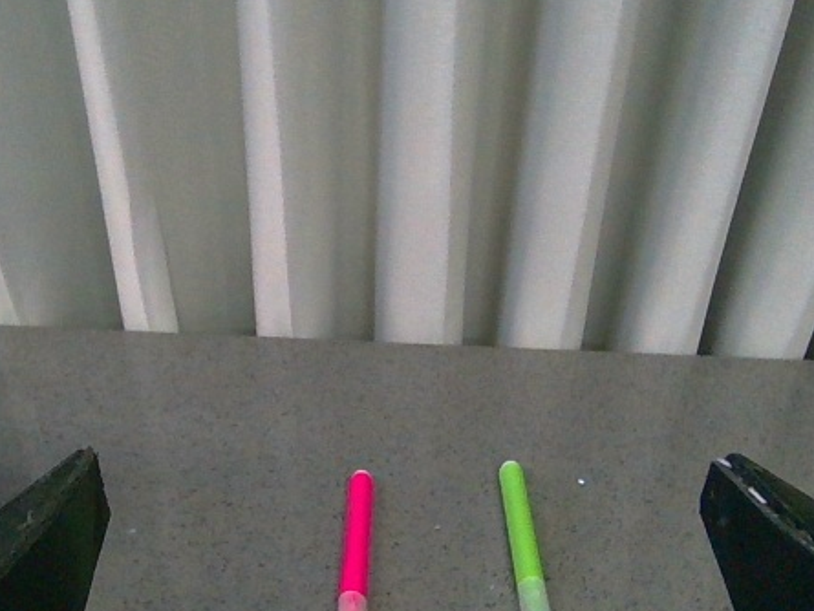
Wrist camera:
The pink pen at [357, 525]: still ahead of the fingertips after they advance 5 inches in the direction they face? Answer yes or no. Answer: Yes.
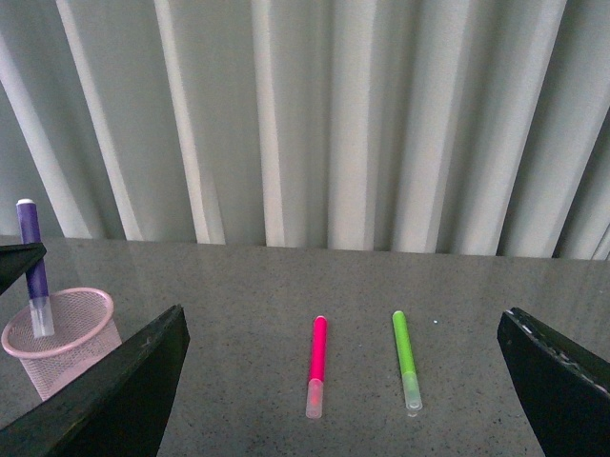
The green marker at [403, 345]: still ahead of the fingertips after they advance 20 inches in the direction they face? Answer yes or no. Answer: No.
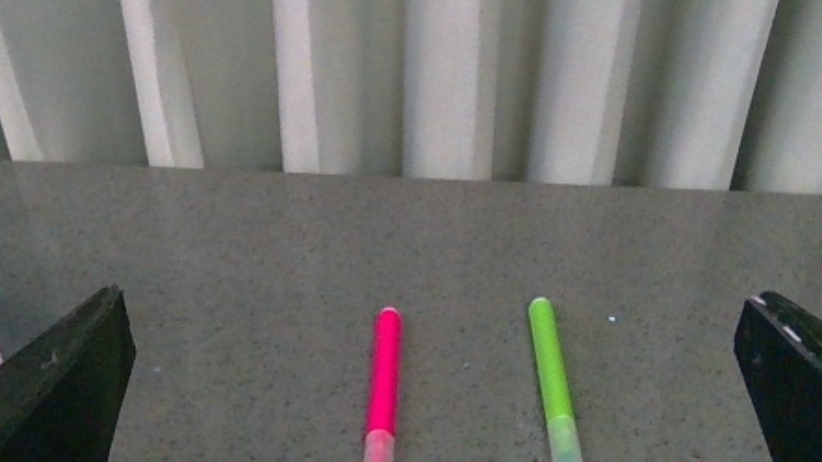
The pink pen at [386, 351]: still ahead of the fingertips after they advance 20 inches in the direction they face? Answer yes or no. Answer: No.
